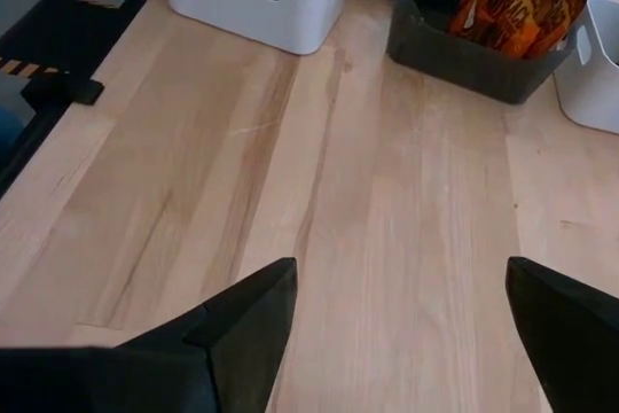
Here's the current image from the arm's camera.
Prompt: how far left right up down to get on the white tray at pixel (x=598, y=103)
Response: Move the gripper 24.7 cm right and 2.0 cm up.

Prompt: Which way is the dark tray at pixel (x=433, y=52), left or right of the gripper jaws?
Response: Hmm, right.

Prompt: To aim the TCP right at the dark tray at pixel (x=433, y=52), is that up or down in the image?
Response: Shift up, then it points at the dark tray at pixel (x=433, y=52).

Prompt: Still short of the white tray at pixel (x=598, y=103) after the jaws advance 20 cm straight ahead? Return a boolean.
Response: True

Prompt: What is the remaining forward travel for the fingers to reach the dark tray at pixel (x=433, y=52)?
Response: 34.8 cm or so.

